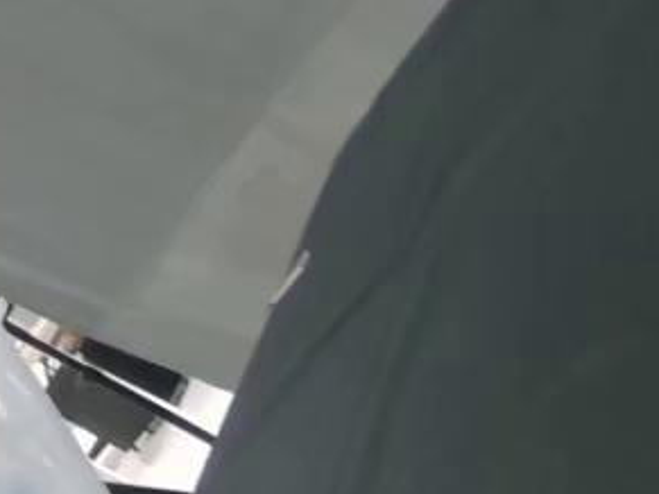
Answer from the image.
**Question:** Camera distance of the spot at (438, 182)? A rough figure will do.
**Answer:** That's 63cm.

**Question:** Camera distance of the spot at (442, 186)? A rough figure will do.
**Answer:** That's 62cm.

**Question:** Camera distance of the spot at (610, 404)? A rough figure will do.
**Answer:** That's 32cm.

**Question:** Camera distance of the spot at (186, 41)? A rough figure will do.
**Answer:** That's 188cm.

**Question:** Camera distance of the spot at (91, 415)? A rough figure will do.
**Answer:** That's 491cm.

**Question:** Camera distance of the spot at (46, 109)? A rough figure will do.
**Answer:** That's 198cm.

